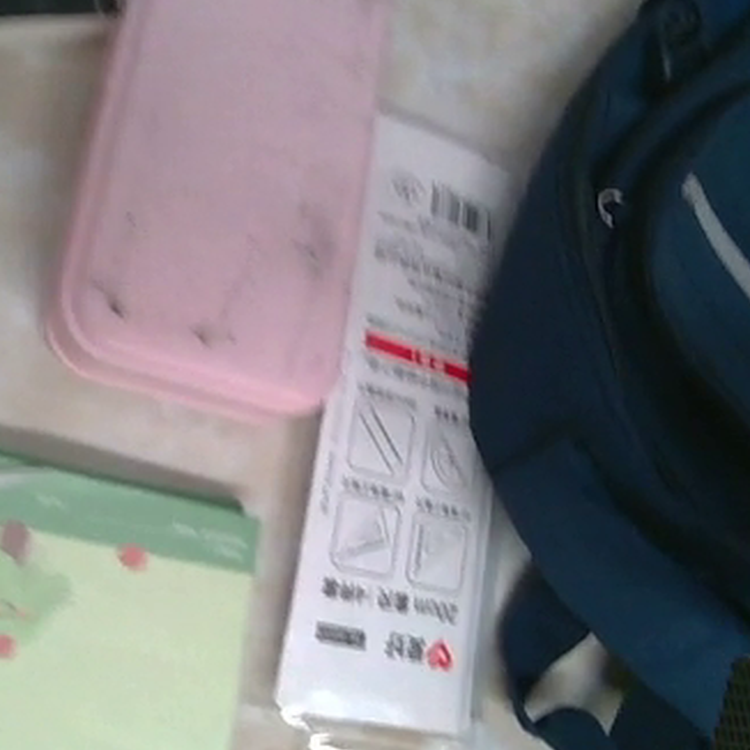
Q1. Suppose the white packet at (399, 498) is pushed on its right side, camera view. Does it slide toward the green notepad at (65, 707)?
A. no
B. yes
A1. B

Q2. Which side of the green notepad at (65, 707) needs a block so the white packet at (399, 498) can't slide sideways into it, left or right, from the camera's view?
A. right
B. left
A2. A

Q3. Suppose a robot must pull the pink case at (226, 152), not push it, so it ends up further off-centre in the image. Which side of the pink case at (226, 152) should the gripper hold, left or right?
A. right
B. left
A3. B

